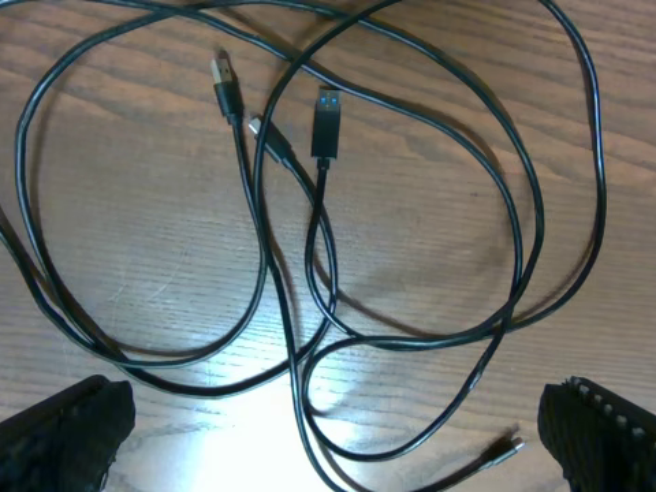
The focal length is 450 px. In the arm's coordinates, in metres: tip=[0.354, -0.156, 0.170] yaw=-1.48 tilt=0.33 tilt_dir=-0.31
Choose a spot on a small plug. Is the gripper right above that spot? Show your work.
Small plug: pixel (228, 94)
Going straight down, the gripper lands at: (299, 256)
Offset right in the picture ≈ -0.039 m
Offset up in the picture ≈ 0.093 m
Picture right, in the arm's axes = (cos(yaw), sin(yaw)) = (cos(-1.48), sin(-1.48)) = (0.091, -0.996)
Picture up, in the arm's axes = (-sin(yaw), cos(yaw)) = (0.996, 0.091)
Move = offset right × picture right + offset up × picture up = -0.039 × (0.091, -0.996) + 0.093 × (0.996, 0.091) = (0.089, 0.047) m
Goal = tip + move = (0.354, -0.156) + (0.089, 0.047) = (0.443, -0.109) m
Distance to move = √(0.089² + 0.047²) = 0.101 m
Lined up (within 0.02 m)? 0.101 ≥ 0.02, so no
